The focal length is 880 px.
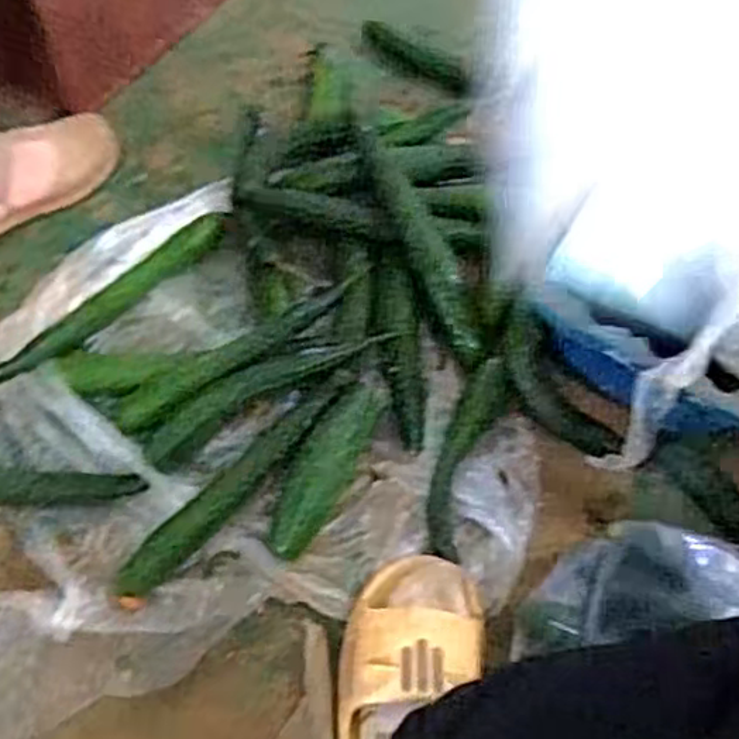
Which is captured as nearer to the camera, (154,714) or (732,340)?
(732,340)

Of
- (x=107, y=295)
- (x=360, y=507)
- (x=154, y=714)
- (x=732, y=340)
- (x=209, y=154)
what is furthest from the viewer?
(x=209, y=154)

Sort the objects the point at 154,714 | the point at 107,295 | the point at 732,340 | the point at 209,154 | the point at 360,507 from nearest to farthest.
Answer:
the point at 732,340
the point at 154,714
the point at 360,507
the point at 107,295
the point at 209,154

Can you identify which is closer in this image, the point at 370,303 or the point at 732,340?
the point at 732,340

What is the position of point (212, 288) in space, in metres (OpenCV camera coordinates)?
(-0.157, -0.081, 0.880)

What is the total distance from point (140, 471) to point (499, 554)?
32.3 cm

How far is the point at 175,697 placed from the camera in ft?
2.303

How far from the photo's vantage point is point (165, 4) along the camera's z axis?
3.456 ft

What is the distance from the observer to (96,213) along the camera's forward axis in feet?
3.123

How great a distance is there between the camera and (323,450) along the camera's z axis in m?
0.771

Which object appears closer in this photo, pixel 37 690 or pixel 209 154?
pixel 37 690

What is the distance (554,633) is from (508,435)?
0.652 ft

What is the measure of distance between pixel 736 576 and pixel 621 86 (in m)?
0.362

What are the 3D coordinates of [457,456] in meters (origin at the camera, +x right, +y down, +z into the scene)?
(0.079, 0.078, 0.786)

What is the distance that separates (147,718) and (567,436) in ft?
1.397

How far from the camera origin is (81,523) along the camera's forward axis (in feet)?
2.547

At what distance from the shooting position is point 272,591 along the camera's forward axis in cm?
73.8

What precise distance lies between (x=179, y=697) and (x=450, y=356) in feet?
1.243

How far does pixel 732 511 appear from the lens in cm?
77.0

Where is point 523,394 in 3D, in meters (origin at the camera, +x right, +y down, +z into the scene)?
(0.143, 0.023, 0.810)

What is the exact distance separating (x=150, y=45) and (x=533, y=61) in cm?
57.4

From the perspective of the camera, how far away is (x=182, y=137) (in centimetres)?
101.0

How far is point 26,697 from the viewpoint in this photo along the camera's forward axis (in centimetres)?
69.7
